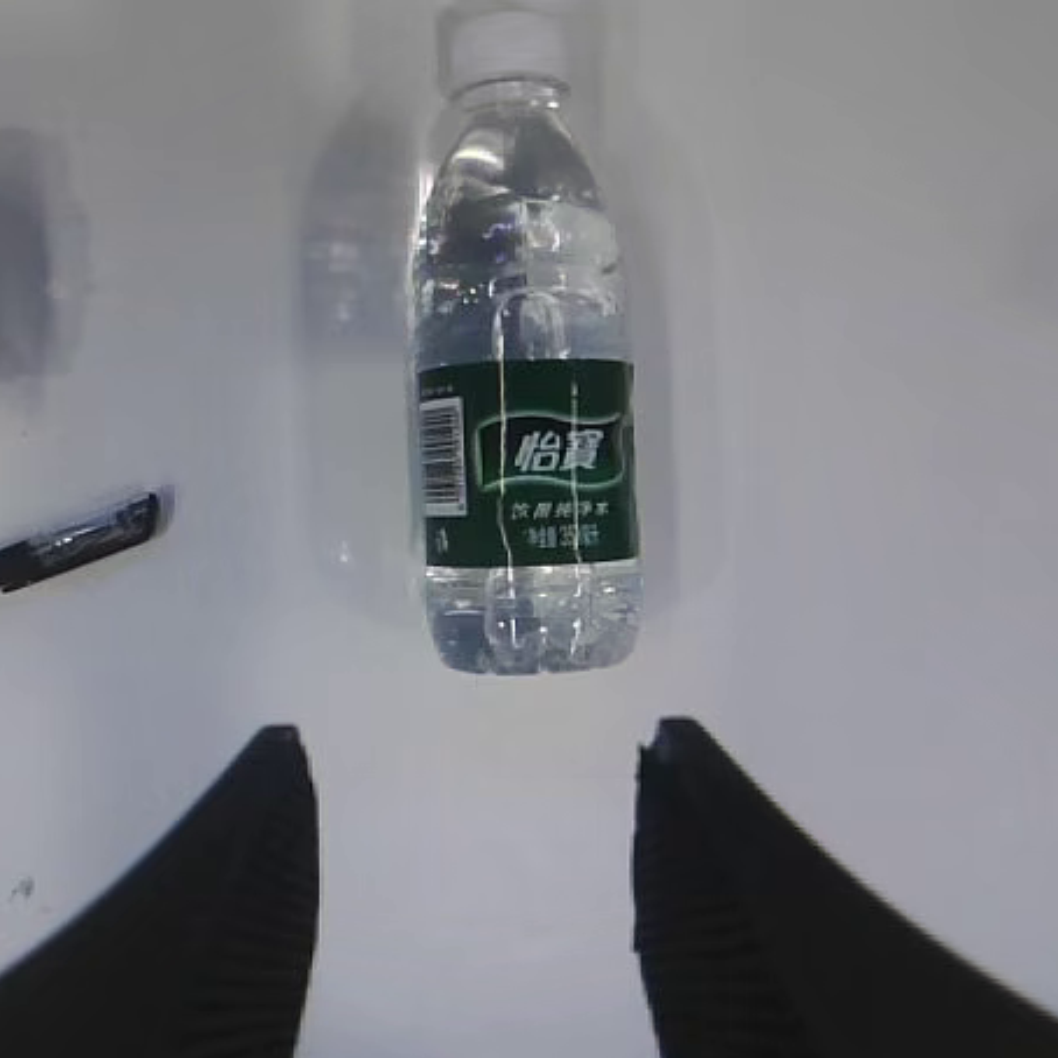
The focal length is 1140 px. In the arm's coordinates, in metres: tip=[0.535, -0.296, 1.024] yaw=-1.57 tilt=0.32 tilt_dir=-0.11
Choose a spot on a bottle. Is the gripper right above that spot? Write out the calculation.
Bottle: at (516, 278)
Spot straight below the gripper: (436, 532)
Gap right in the picture: about 0.021 m
Gap up in the picture: about 0.067 m
Picture right, in the arm's axes = (cos(yaw), sin(yaw)) = (cos(-1.57), sin(-1.57)) = (0.001, -1.000)
Picture up, in the arm's axes = (-sin(yaw), cos(yaw)) = (1.000, 0.001)
Move = gap right * picture right + gap up * picture up = 0.021 * (0.001, -1.000) + 0.067 * (1.000, 0.001) = (0.067, -0.021) m
Target = tip + move = (0.535, -0.296) + (0.067, -0.021) = (0.602, -0.317) m
Length of the move = sqrt(0.067^2 + (-0.021)^2) = 0.070 m
Lined up (within 0.02 m)? 0.070 >= 0.02, so no
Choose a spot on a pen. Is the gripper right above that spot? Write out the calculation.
Pen: at (54, 553)
Spot straight below the gripper: (436, 532)
Gap right in the picture: about -0.111 m
Gap up in the picture: about -0.009 m
Picture right, in the arm's axes = (cos(yaw), sin(yaw)) = (cos(-1.57), sin(-1.57)) = (0.001, -1.000)
Picture up, in the arm's axes = (-sin(yaw), cos(yaw)) = (1.000, 0.001)
Move = gap right * picture right + gap up * picture up = -0.111 * (0.001, -1.000) + (-0.009) * (1.000, 0.001) = (-0.009, 0.111) m
Target = tip + move = (0.535, -0.296) + (-0.009, 0.111) = (0.526, -0.185) m
Length of the move = sqrt((-0.009)^2 + 0.111^2) = 0.111 m
Lined up (within 0.02 m)? 0.111 >= 0.02, so no
